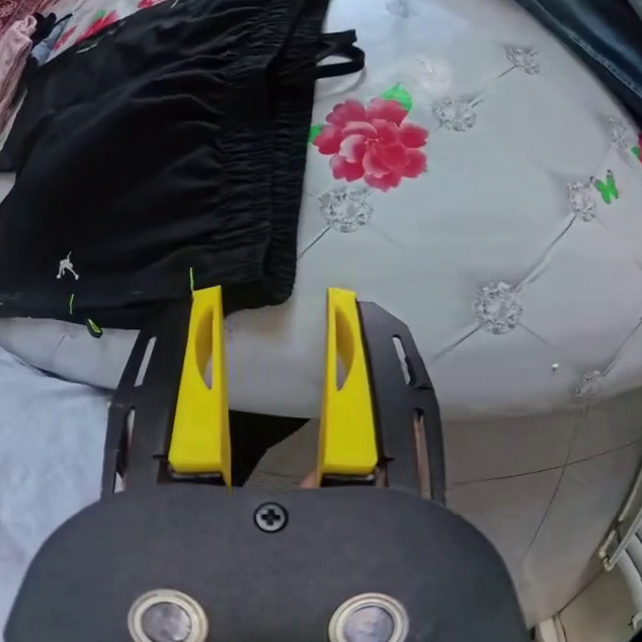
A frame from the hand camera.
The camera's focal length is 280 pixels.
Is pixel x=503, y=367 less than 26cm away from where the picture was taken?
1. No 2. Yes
2

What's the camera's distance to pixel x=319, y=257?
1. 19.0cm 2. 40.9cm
1

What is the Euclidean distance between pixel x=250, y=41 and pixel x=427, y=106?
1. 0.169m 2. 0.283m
1

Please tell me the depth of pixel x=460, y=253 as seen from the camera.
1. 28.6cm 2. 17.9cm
2

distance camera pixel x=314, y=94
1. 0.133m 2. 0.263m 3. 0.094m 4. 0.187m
4

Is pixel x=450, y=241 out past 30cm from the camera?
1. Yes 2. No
2

